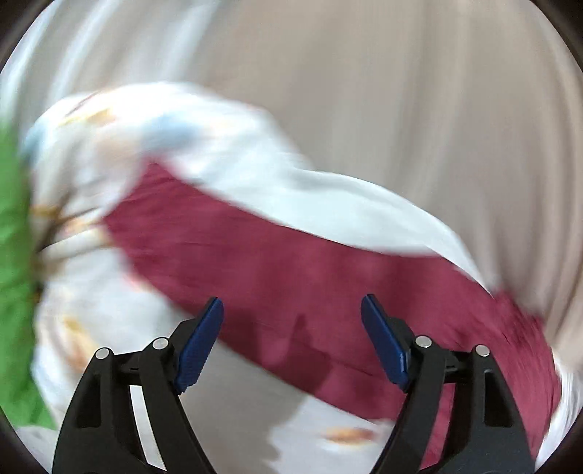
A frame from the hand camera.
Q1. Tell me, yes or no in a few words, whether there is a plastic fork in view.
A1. No, there's no plastic fork.

Q2. Between the point at (x=348, y=56) and the point at (x=371, y=117), which is at greater depth?
A2. the point at (x=371, y=117)

Q3. From the camera, how far is the jacket at (x=292, y=263)?
A3. 24.9 centimetres

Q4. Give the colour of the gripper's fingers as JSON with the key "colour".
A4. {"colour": "black"}

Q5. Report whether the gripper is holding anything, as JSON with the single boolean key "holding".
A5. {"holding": false}

Q6. The blanket at (x=237, y=175) is less than 60 centimetres from camera, true? Return a boolean.
A6. true

